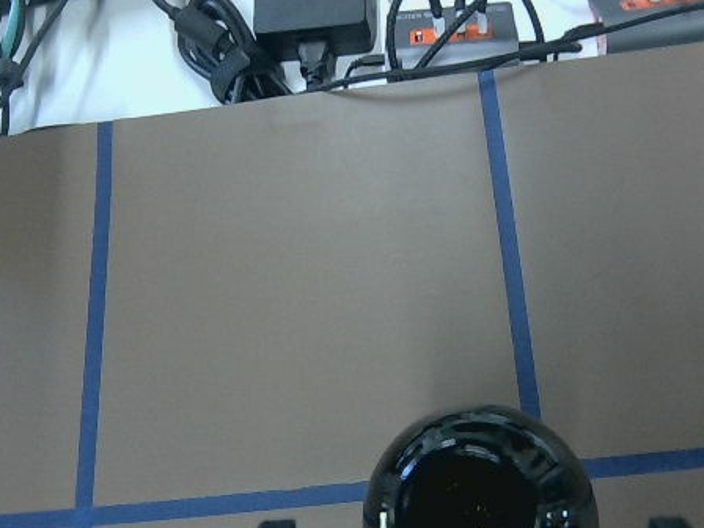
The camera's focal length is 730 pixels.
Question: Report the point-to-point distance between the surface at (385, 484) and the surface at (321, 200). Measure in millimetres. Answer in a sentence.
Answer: The surface at (321, 200) lies at a distance from the surface at (385, 484) of about 247 mm.

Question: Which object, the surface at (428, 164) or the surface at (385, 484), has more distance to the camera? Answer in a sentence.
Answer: When the surface at (428, 164) and the surface at (385, 484) are compared by camera distance, the farther is the surface at (428, 164).

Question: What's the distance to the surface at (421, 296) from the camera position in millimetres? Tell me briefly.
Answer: The surface at (421, 296) sits 403 mm from the camera.

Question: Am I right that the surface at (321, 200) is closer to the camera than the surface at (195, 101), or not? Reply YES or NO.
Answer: YES

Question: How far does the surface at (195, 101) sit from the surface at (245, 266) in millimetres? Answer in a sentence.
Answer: The direct distance between the surface at (245, 266) and the surface at (195, 101) works out to 184 mm.

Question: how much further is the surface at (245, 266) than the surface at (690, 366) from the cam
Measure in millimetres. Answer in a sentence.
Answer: The depth gap between the surface at (690, 366) and the farther surface at (245, 266) is 65 mm.

